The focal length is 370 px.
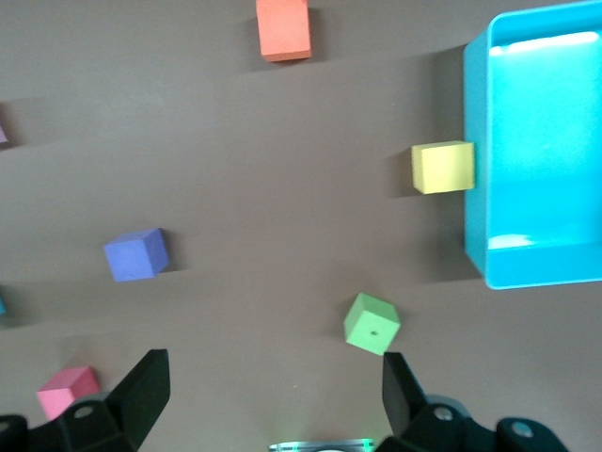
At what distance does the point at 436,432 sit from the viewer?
3.78 inches

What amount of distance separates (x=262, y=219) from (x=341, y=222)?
12.1cm

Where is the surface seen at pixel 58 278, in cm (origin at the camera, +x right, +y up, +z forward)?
(-41.5, -8.6, 61.2)

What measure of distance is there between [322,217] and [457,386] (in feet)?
1.256

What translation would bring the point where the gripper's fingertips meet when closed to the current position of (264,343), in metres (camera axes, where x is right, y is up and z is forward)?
(-0.055, -0.139, 0.461)

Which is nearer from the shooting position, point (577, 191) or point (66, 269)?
point (577, 191)

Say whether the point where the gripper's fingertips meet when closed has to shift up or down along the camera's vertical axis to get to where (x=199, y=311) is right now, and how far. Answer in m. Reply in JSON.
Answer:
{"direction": "down", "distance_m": 0.082}

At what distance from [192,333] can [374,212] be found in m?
0.372

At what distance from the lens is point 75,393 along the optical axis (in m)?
0.617

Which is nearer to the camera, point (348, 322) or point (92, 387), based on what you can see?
point (348, 322)

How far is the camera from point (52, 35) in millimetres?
503

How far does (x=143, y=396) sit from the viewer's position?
0.125 meters

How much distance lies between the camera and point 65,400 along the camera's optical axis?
2.007 ft

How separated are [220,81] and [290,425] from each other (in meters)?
0.601

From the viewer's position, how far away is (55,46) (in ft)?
1.662

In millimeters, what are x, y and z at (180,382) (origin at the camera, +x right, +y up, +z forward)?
(-224, -282, 658)

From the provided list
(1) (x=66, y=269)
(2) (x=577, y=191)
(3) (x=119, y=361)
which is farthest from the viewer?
(3) (x=119, y=361)

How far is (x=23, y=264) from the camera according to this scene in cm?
60.9

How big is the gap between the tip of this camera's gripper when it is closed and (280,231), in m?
0.406

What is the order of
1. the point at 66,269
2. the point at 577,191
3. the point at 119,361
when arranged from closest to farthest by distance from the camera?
the point at 577,191 → the point at 66,269 → the point at 119,361

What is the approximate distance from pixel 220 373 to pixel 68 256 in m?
0.326

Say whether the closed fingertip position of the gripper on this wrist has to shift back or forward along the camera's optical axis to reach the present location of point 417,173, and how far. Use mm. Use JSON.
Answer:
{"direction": "forward", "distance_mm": 342}

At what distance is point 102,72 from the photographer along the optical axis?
1.683 ft

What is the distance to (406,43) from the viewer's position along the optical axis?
481mm

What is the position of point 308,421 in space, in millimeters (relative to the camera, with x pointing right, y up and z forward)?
(9, -357, 666)

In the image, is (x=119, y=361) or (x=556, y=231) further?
(x=119, y=361)

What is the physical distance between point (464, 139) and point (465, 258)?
0.180m
